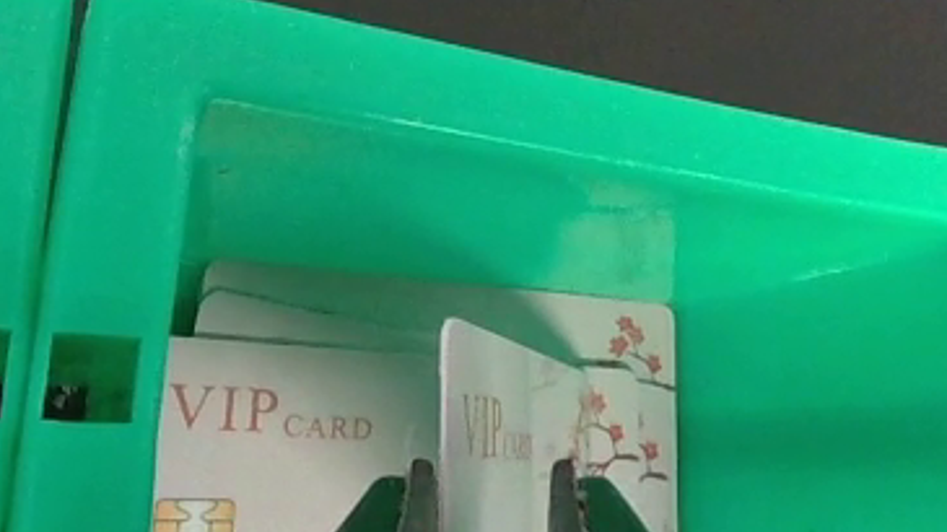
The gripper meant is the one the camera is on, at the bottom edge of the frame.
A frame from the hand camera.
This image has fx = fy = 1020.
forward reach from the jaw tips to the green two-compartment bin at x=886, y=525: 1.3 inches
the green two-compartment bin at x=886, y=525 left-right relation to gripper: right
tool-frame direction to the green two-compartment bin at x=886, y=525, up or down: down
